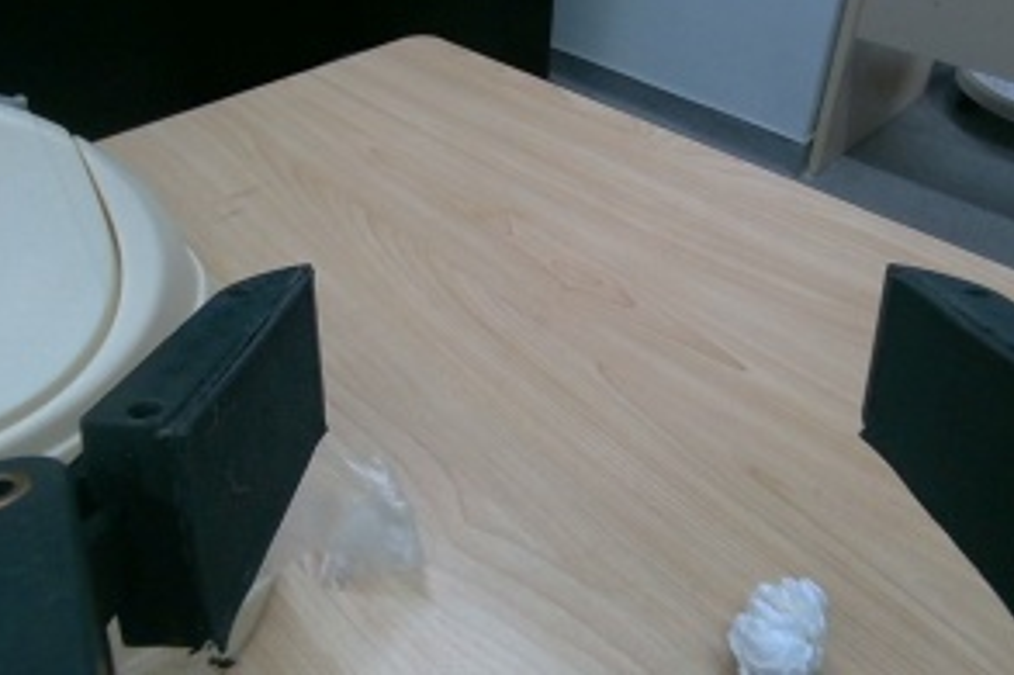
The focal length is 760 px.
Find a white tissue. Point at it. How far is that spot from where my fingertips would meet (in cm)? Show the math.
Where the fingertips would meet: at (591, 303), depth ~ 11.2 cm
White tissue: at (780, 631), depth ~ 25.1 cm
Ahead = object depth - fingertip depth = 25.1 - 11.2 = 13.9 cm
Right of the fingertips ~ 7.5 cm
Down from the fingertips ~ 11.9 cm
Total distance = sqrt(ahead**2 + right**2 + down**2) = sqrt(13.9**2 + 7.5**2 + 11.9**2) = 19.8 cm
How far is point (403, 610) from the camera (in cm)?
28.6
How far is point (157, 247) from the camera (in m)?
0.207
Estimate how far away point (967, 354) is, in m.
0.079
